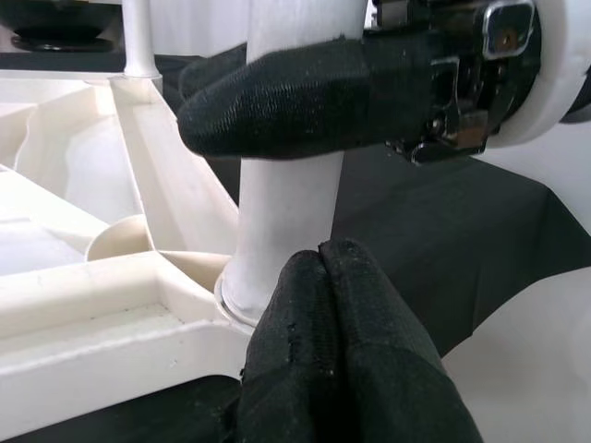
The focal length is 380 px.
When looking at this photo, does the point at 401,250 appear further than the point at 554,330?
No

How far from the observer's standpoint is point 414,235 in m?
0.298

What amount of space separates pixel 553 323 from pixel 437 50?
1.616 ft

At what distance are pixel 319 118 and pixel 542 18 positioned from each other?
0.225 ft

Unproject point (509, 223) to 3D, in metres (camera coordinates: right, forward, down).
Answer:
(0.198, 0.359, 0.001)

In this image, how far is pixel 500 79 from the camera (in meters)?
0.110

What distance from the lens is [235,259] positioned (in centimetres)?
13.9

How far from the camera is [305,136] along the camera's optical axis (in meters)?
0.097

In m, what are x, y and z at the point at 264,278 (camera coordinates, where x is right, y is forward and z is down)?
(-0.012, 0.132, 0.019)

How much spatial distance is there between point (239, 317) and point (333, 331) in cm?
7.9

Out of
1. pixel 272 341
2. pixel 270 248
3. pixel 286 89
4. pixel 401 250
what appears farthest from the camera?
pixel 401 250

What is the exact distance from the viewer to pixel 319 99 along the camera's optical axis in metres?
0.094

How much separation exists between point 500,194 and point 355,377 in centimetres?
39.2

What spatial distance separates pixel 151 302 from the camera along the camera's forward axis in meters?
0.153

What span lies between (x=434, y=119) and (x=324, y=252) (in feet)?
0.192

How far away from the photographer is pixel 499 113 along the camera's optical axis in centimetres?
11.9

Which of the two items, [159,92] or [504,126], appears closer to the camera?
[504,126]

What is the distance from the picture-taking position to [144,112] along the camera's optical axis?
41.3 cm

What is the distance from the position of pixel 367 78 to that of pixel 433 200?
0.924 ft

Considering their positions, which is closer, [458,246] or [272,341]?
[272,341]

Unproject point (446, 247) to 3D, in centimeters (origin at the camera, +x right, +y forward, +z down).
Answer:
(11.5, 29.8, 2.0)

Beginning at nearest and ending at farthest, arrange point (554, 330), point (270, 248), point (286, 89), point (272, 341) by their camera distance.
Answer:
point (272, 341), point (286, 89), point (270, 248), point (554, 330)

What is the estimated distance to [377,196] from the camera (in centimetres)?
35.0
